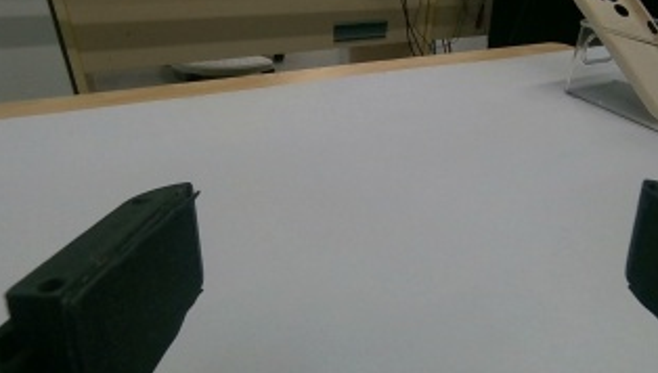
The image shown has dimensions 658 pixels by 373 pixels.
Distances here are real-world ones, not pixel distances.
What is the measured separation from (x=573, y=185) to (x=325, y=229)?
176 millimetres

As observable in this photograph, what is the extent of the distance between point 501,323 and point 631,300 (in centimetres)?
7.0

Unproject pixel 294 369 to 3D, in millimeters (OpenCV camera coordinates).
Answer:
(-13, 72, 183)

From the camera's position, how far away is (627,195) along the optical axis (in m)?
0.290

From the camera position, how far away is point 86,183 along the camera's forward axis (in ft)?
0.972

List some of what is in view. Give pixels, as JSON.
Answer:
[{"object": "case", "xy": [640, 47]}]

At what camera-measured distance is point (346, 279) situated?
22.5cm

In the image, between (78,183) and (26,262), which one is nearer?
(26,262)

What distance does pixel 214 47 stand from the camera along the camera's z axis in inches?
56.58

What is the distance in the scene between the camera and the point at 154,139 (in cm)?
34.9

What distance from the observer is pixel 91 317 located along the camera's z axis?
62 mm

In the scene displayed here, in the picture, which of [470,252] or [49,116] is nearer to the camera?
[470,252]

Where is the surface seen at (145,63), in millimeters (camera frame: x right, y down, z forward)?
(-542, -366, 1385)

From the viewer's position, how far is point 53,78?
4.217ft

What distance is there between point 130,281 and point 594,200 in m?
0.295

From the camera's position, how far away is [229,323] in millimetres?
203

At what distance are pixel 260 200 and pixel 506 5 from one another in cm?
146.2

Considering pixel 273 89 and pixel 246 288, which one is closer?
pixel 246 288
